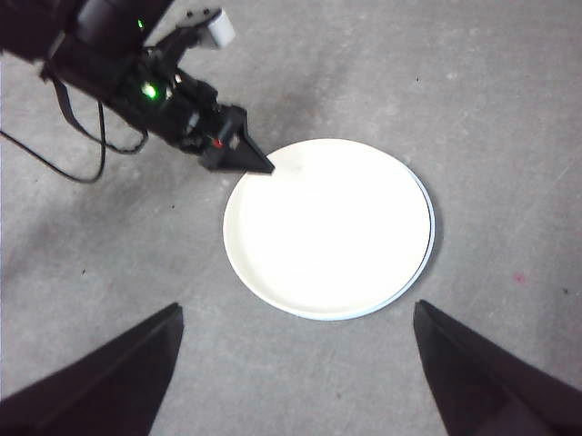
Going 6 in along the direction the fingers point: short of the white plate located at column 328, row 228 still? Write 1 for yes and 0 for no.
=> 1
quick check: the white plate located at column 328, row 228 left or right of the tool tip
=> Right
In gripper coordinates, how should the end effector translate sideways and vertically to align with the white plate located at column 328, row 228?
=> 1.2 in to the right / 3.7 in down
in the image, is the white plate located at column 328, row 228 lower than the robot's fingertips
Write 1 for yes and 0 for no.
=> 0
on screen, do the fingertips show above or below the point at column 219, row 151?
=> Below
